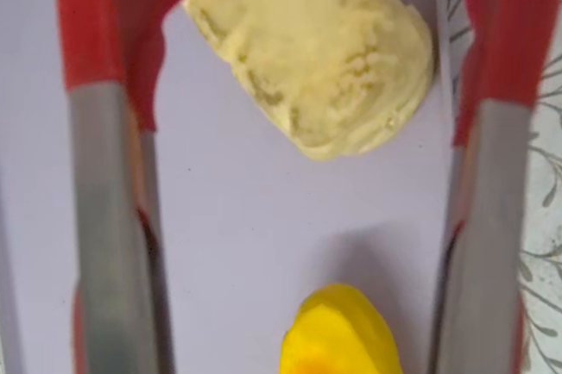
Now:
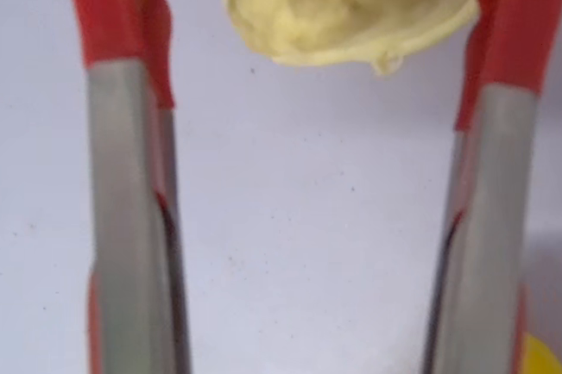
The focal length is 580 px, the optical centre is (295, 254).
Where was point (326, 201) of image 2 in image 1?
[238, 239]
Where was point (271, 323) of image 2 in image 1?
[217, 331]
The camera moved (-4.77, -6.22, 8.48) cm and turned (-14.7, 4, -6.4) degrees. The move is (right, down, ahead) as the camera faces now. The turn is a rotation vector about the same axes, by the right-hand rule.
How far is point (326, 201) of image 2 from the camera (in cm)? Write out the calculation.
In image 1: (238, 239)
Lens distortion: small
With the camera's turn undone = (238, 239) rotated by (14.7, -4, 6.4) degrees = (204, 76)
Disparity in y = 76 - 201 = -125 px
Pixels from centre = 76 - 254 = -178 px
Depth = (focal length * move down - pixels from centre * move ahead) / disparity = (580 * (-6.22) - (-178) * 8.48) / (-125) = (-3607.6 - (-1509.44)) / (-125) = -2098.16 / (-125) = 16.8 cm
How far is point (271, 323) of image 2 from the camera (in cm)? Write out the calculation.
In image 1: (217, 331)
Lens distortion: small
With the camera's turn undone = (217, 331) rotated by (14.7, -4, 6.4) degrees = (175, 170)
Disparity in y = 170 - 323 = -153 px
Pixels from centre = 170 - 254 = -84 px
Depth = (focal length * move down - pixels from centre * move ahead) / disparity = (580 * (-6.22) - (-84) * 8.48) / (-153) = (-3607.6 - (-712.32)) / (-153) = -2895.28 / (-153) = 18.9 cm
